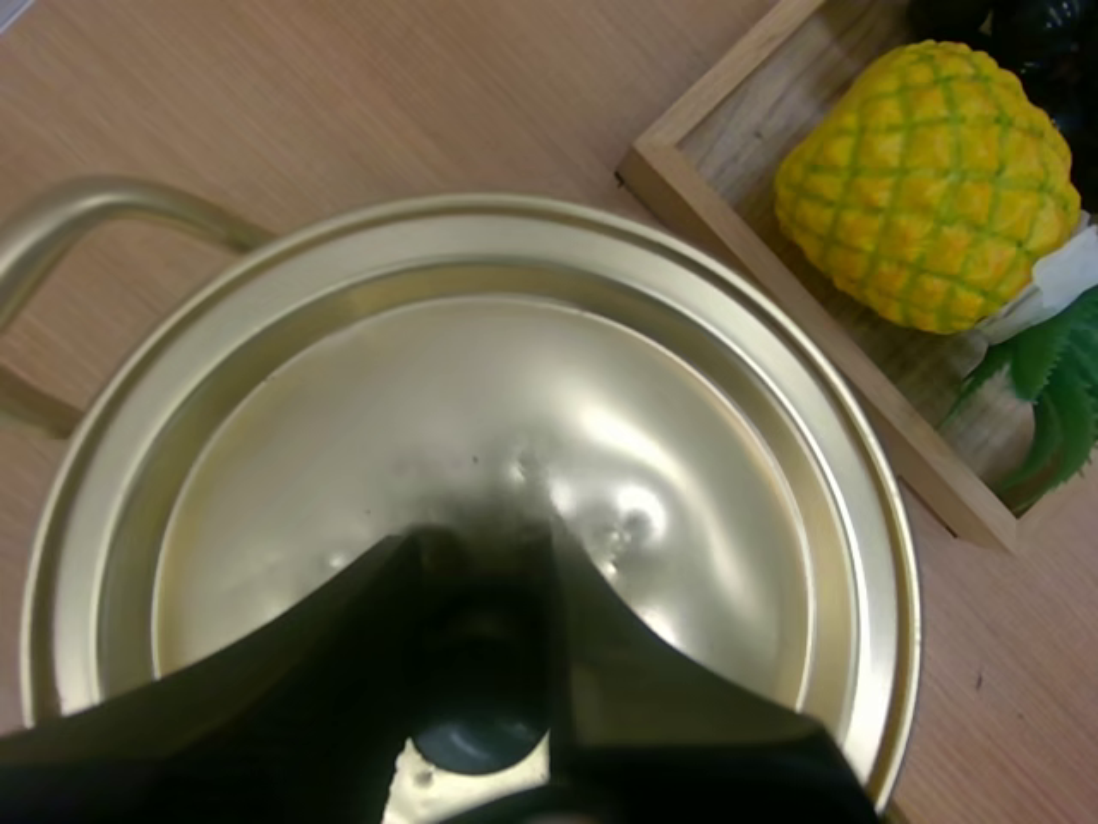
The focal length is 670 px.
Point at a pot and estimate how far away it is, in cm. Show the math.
Position in the image: (477, 364)
Edge pixels: (71, 440), (905, 521)
Size in the image = √((905 - 71)² + (521 - 440)²) = 838 px
Physical size ≈ 16.0 cm
Depth = focal length · physical size / size in the image = 670 · 16.0 / 838 = 12.8 cm
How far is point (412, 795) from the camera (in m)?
0.126
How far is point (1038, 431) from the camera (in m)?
0.178
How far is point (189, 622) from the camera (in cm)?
13.5
